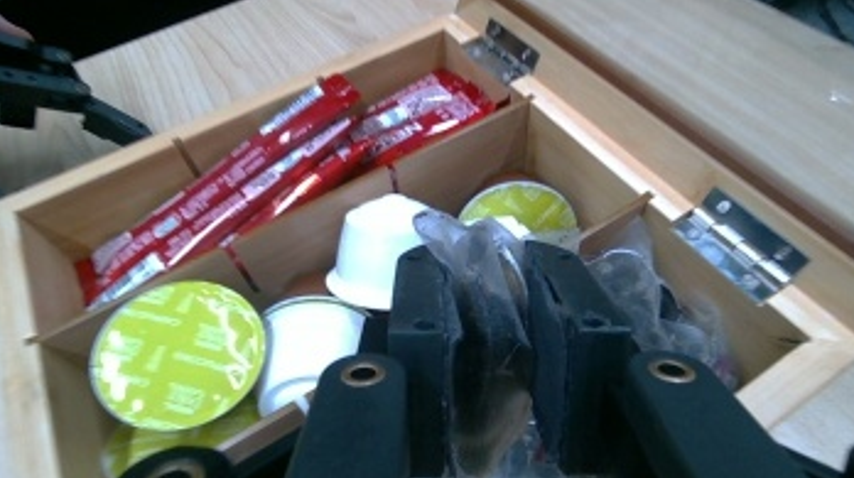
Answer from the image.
Using pixel coordinates with the origin at the top-left corner, does the cup have a smaller x value than the metal hinge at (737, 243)? Answer: yes
To carry something from the metal hinge over to the cup, which direction in the camera image does the arm travel, right or left? Answer: left
